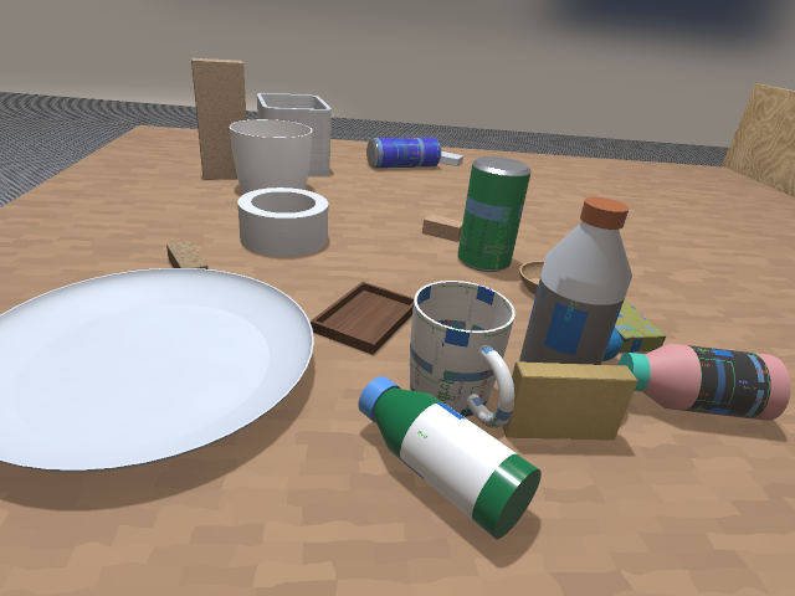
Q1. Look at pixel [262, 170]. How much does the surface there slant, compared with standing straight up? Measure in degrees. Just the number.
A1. 7

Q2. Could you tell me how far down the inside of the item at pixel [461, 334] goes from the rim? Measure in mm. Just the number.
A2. 75

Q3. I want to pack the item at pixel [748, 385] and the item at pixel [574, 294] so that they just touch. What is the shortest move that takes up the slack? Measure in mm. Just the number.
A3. 19

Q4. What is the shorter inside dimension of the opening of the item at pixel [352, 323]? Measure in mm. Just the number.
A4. 59

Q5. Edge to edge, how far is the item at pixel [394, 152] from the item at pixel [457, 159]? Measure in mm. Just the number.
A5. 16

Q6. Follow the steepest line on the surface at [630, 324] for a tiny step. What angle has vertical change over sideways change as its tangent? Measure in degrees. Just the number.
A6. 0

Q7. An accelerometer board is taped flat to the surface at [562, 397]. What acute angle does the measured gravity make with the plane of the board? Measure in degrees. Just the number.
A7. 0

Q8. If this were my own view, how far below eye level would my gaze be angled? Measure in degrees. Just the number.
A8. 29

